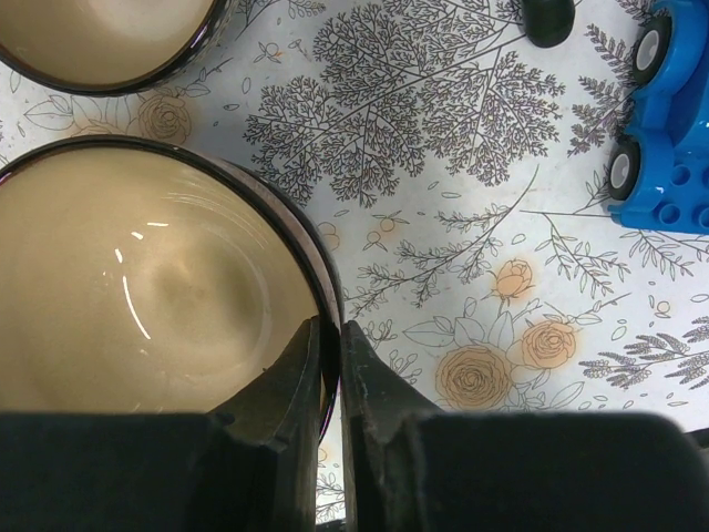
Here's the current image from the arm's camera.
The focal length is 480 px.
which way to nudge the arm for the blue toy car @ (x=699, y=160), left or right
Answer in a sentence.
Aligning the TCP with the blue toy car @ (x=699, y=160) requires a shift to the right.
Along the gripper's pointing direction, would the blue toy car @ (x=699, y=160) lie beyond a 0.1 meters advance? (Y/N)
N
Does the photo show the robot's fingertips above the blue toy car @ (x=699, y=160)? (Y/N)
N.
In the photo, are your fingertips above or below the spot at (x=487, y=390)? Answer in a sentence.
In the photo, the fingertips are above the spot at (x=487, y=390).
